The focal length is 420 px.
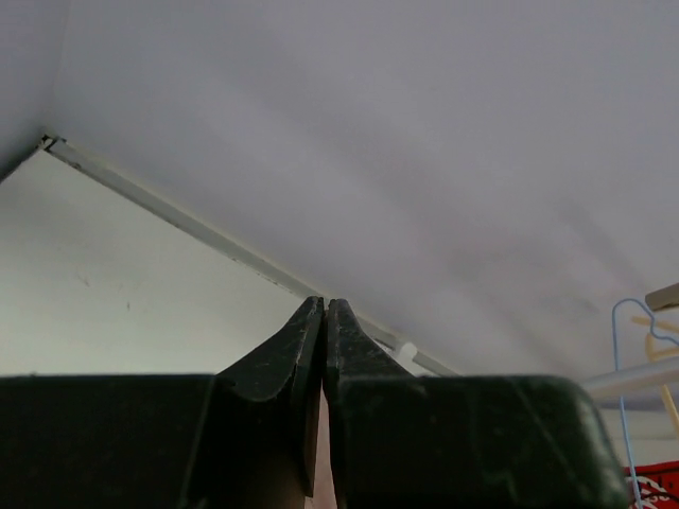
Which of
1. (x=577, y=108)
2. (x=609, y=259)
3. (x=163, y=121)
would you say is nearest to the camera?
(x=577, y=108)

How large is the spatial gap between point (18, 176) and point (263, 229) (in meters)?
0.297

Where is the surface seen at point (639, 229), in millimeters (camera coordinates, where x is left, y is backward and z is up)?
(-373, -517, 39)

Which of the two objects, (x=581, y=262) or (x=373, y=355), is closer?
(x=373, y=355)

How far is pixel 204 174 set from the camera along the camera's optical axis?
21.60 inches

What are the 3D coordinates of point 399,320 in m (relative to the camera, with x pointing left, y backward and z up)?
(-0.100, -0.729, -0.106)

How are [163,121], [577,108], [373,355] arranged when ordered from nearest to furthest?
[373,355] < [577,108] < [163,121]

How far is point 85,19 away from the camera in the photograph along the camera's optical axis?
0.419 meters

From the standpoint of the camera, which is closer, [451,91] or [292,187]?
[451,91]

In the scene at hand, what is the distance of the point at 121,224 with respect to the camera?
20.77 inches

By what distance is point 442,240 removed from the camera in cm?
57.6

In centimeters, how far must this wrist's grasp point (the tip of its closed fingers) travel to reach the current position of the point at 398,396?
11.7

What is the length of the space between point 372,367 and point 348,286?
0.597 meters

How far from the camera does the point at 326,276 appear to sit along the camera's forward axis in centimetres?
66.7

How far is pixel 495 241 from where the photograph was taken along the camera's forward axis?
1.852ft

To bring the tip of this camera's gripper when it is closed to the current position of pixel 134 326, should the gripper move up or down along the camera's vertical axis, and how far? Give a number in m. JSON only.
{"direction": "down", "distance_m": 0.060}

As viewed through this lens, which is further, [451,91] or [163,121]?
[163,121]

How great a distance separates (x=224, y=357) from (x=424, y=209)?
1.051 feet

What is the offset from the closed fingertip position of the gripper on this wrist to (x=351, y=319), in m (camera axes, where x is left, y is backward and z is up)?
(-0.008, 0.031, -0.001)

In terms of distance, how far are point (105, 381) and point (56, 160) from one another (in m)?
0.603

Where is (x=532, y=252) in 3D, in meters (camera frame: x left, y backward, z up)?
(-0.262, -0.572, 0.011)

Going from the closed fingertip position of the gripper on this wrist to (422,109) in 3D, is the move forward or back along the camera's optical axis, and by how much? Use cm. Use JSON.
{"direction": "forward", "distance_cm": 29.0}

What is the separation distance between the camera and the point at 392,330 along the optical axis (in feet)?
2.461

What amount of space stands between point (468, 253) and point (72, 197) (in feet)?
1.711

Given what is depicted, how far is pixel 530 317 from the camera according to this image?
2.214 ft

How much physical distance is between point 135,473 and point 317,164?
50.0cm

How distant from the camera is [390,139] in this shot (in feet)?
1.543
